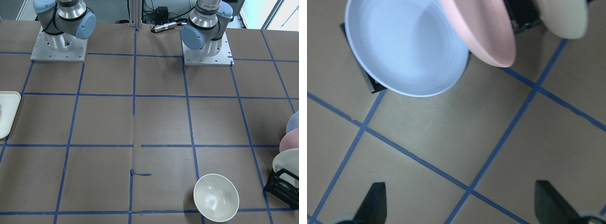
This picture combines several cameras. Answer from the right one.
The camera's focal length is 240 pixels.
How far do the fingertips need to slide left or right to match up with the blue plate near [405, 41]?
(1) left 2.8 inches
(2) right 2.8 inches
(1)
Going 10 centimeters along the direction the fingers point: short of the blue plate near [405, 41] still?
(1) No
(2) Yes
(2)
